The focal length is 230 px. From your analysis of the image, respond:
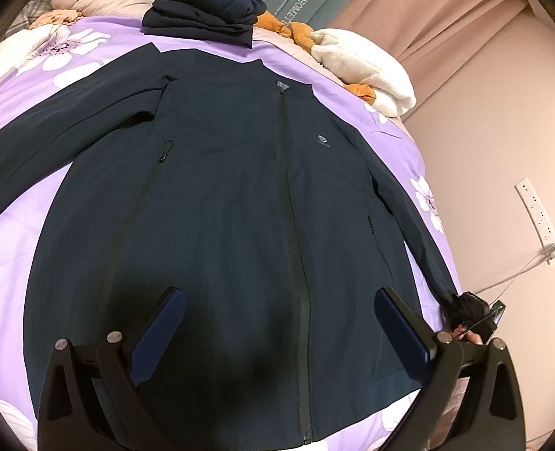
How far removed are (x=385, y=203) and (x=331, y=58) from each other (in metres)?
0.563

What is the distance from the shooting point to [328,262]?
9.77 inches

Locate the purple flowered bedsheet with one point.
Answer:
(21,224)

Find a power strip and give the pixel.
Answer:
[538, 210]

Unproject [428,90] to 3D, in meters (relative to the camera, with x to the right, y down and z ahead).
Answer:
(1.048, -0.948, 1.134)

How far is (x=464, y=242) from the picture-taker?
0.827m

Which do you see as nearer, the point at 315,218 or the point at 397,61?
the point at 315,218

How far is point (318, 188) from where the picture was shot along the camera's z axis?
313mm

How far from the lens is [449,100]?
1.017 metres

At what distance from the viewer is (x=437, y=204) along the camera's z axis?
102.8cm

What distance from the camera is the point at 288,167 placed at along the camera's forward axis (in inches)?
11.97

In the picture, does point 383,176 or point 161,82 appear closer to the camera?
point 161,82

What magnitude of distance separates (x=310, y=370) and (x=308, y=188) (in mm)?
220

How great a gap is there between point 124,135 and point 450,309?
0.600 meters

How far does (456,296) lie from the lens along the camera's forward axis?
34.1cm

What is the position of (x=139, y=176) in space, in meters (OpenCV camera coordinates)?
(-0.128, -0.045, 0.181)

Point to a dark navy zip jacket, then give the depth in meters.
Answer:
[227, 205], 0.218 meters

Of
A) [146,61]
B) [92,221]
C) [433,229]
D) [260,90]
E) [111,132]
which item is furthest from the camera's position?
[433,229]

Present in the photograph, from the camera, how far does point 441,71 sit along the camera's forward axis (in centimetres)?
98.5

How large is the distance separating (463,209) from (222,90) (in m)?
1.168
